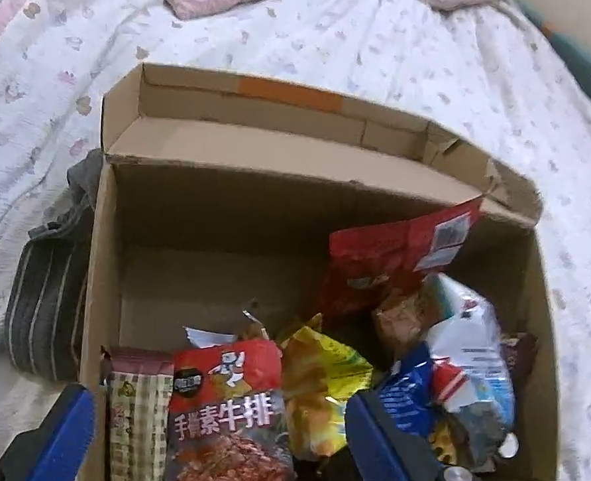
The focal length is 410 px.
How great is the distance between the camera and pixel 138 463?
160 mm

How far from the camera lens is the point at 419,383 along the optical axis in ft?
0.637

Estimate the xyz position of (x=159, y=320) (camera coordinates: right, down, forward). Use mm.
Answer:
(-86, 50, 247)

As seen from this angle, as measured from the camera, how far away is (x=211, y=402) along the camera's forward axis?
17.7 centimetres

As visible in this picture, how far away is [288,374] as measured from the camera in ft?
0.675

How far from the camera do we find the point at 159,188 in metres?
0.197

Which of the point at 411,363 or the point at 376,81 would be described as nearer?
the point at 411,363

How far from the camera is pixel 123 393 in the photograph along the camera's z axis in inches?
6.88

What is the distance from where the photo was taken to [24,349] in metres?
0.208

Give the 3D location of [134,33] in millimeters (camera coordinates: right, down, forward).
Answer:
(-200, -286, 470)

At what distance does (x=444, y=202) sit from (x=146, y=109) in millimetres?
249

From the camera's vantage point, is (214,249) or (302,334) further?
(214,249)

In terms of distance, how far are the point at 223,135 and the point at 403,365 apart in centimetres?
18.6

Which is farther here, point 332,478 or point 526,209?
point 526,209

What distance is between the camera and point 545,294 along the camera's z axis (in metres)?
0.243

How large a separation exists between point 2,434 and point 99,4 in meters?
0.536

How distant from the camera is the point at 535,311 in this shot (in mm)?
250

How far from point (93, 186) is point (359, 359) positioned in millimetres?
194

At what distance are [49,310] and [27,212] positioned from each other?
0.119 m

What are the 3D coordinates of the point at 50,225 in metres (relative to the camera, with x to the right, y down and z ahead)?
(-0.157, -0.013, 0.231)

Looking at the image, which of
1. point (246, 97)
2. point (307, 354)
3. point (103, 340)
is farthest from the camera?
point (246, 97)

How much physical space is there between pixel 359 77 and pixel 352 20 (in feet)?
0.662

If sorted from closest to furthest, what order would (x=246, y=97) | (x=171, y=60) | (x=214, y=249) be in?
1. (x=214, y=249)
2. (x=246, y=97)
3. (x=171, y=60)
